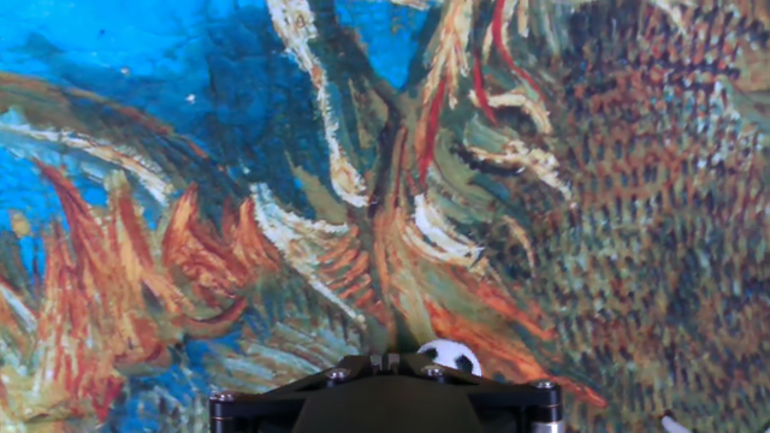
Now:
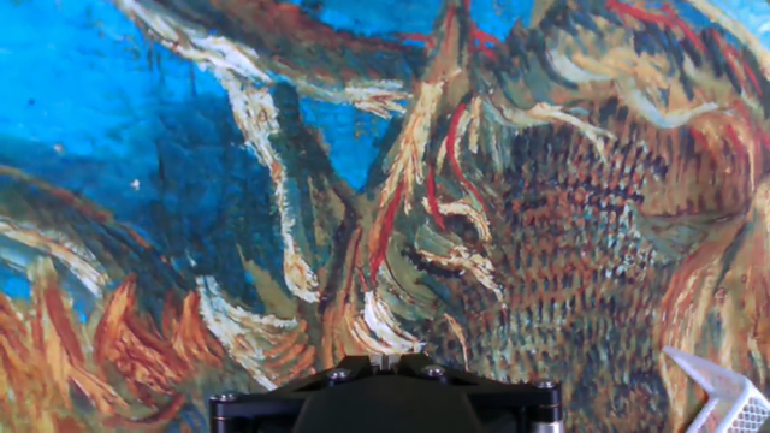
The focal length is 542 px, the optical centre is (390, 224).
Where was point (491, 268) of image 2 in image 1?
[555, 164]
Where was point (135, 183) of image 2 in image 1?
[190, 97]
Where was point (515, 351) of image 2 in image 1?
[591, 257]
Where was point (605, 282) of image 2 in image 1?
[699, 173]
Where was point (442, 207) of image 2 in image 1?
[491, 99]
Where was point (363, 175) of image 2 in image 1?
[404, 72]
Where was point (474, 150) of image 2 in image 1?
[525, 34]
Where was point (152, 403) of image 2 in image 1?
[216, 305]
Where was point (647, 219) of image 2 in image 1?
[747, 96]
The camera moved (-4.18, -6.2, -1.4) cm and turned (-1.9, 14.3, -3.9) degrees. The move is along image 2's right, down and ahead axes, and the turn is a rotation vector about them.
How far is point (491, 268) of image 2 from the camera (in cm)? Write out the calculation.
In image 1: (555, 164)
Lens distortion: small
Without the rotation = (555, 164) rotated by (1.9, -14.3, 3.9) degrees = (419, 155)
Disparity in y = 155 - 268 = -113 px
Pixels from centre = 155 - 224 = -69 px
Depth = (focal length * move down - pixels from centre * move ahead) / disparity = (542 * (-6.2) - (-69) * (-1.4)) / (-113) = (-3360.4 - 96.6) / (-113) = -3457 / (-113) = 30.6 cm
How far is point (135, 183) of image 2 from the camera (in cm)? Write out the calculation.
In image 1: (190, 97)
Lens distortion: small
Without the rotation = (190, 97) rotated by (1.9, -14.3, 3.9) degrees = (26, 39)
Disparity in y = 39 - 183 = -144 px
Pixels from centre = 39 - 224 = -185 px
Depth = (focal length * move down - pixels from centre * move ahead) / disparity = (542 * (-6.2) - (-185) * (-1.4)) / (-144) = (-3360.4 - 259) / (-144) = -3619.4 / (-144) = 25.1 cm
